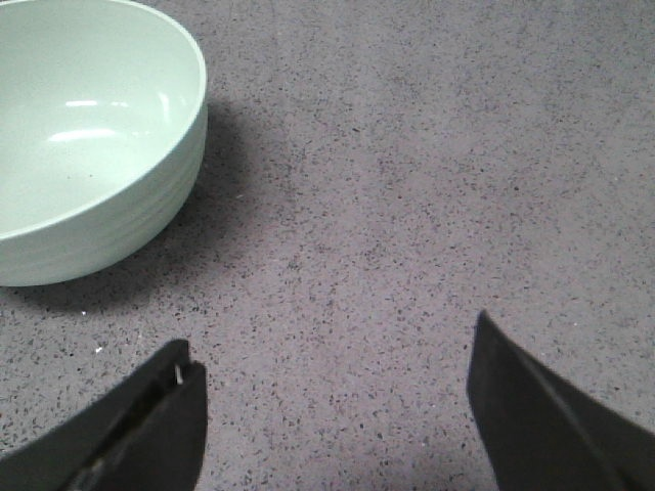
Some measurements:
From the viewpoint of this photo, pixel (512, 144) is 15.1 inches away.
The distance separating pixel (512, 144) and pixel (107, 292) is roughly 11.8 inches.
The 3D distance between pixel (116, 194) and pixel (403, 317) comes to 6.7 inches.
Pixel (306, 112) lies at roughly 15.9 inches from the camera.
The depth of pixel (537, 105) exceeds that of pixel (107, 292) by 4.1 inches.
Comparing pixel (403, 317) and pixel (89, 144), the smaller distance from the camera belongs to pixel (403, 317).
